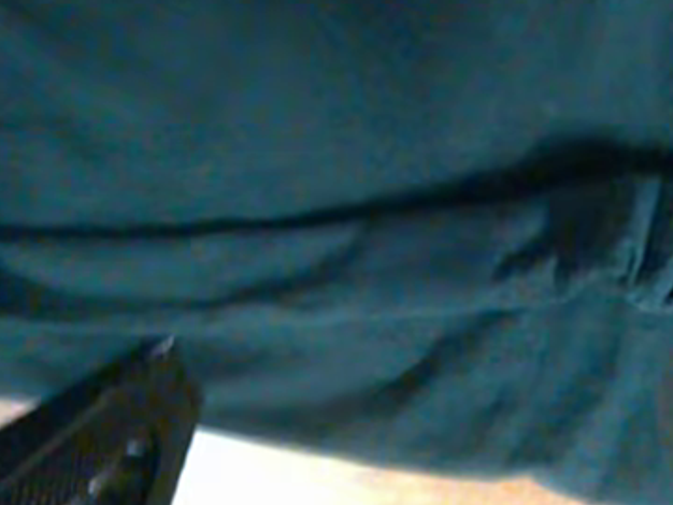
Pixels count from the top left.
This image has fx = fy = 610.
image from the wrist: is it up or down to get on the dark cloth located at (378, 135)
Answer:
up
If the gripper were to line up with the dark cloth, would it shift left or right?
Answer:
left
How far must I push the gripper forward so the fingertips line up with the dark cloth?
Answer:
around 125 mm
